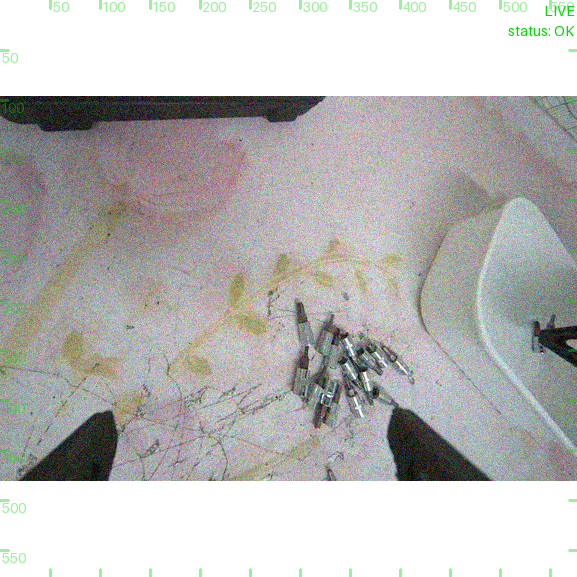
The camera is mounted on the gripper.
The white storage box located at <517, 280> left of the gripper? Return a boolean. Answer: False
